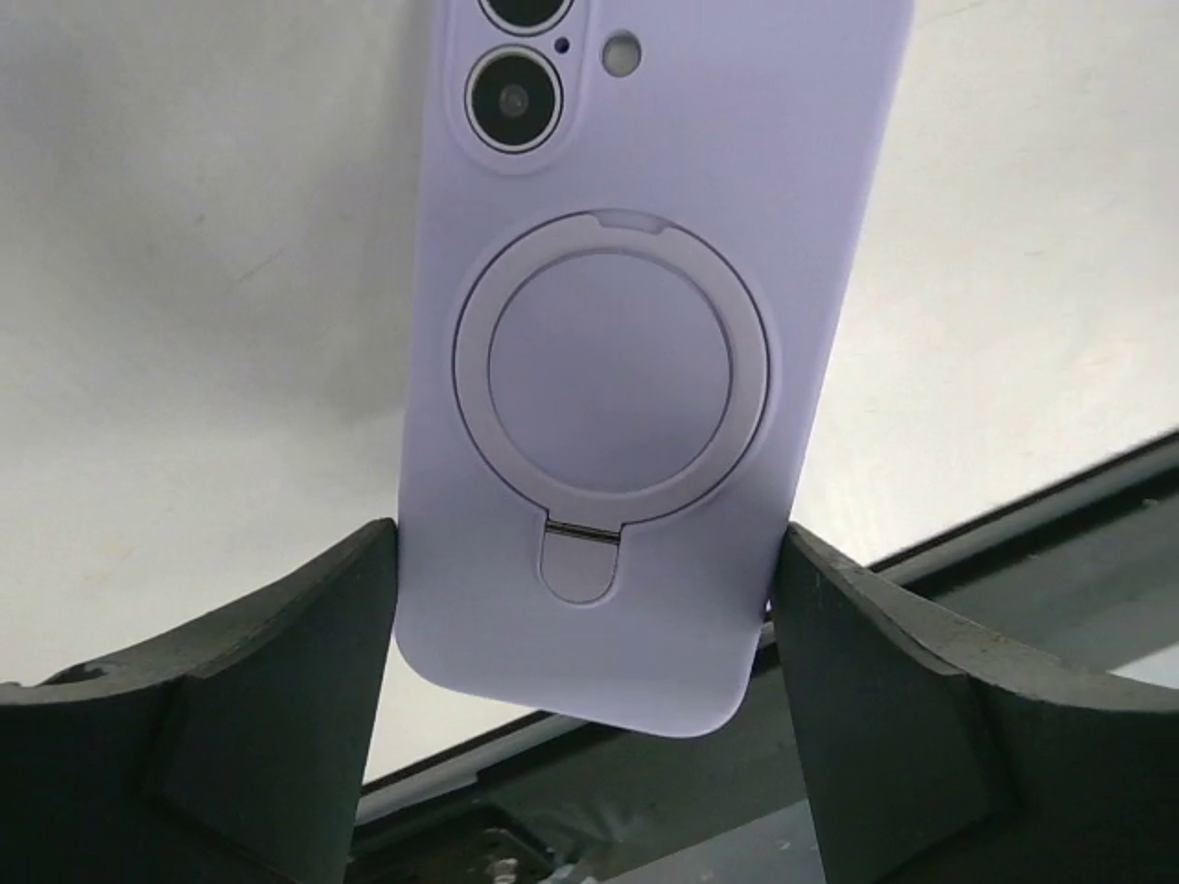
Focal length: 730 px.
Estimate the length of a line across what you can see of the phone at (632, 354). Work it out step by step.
Actual size ≈ 7.0 cm
Opposite edges: (413, 336), (824, 371)
Size in the image = √((824 - 413)² + (371 - 336)²) = 412 px
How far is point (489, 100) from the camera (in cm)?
11.1
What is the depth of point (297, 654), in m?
0.09
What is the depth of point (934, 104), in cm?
15.5
